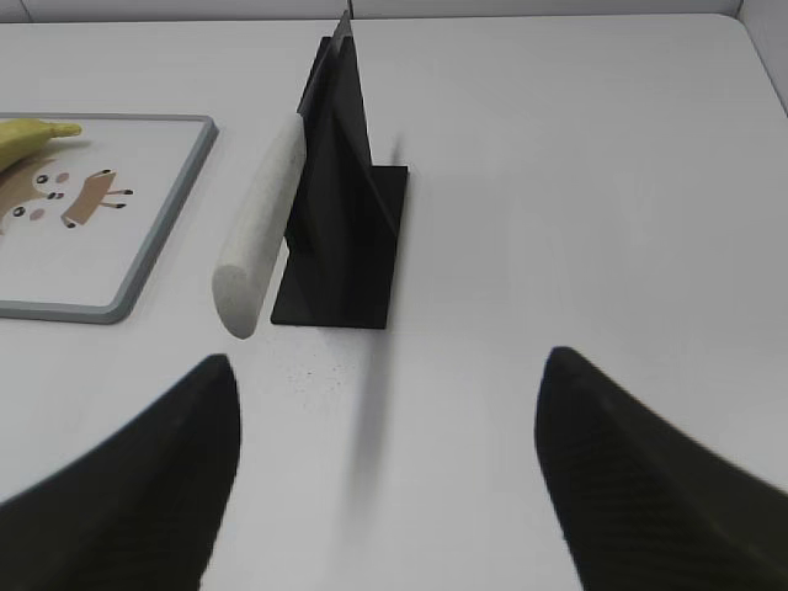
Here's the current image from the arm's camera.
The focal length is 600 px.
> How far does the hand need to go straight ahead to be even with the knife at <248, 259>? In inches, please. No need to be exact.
~5 inches.
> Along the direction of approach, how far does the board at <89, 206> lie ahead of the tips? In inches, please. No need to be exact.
~14 inches.
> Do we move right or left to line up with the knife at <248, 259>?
Left.
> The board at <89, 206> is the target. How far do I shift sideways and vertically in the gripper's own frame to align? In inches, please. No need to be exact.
9 inches left, 3 inches down.
